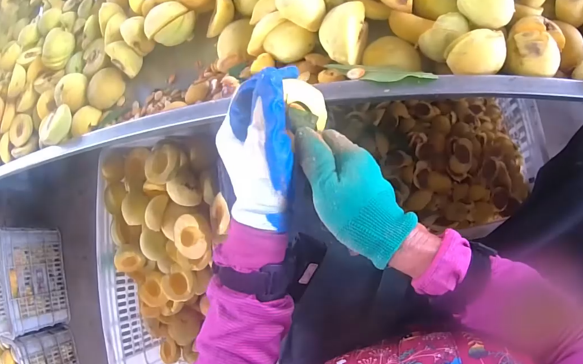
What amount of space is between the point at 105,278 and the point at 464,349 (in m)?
0.666

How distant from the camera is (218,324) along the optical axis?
11.36 inches

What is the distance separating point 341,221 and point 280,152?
0.229 feet

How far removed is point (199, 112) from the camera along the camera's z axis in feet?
1.289

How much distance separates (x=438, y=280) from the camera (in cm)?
23.2

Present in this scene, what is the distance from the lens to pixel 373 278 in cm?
36.2

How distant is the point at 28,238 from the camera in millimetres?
903

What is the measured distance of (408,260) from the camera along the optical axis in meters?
0.243

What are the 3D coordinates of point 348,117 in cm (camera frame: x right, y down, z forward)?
(9.8, -11.3, 59.5)

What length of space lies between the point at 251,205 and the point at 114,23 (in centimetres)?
41.2

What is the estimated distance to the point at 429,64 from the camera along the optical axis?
0.374 m

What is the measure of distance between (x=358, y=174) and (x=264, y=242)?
0.311 ft

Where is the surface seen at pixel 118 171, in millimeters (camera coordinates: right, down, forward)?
(-370, -30, 677)

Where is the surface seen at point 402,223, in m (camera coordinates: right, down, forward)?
(0.082, 0.030, 0.247)

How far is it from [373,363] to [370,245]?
105mm

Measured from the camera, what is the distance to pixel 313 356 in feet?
1.280

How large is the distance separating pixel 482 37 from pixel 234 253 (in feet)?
1.026

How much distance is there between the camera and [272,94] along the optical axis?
0.264 metres

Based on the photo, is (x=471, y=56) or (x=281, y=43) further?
(x=281, y=43)
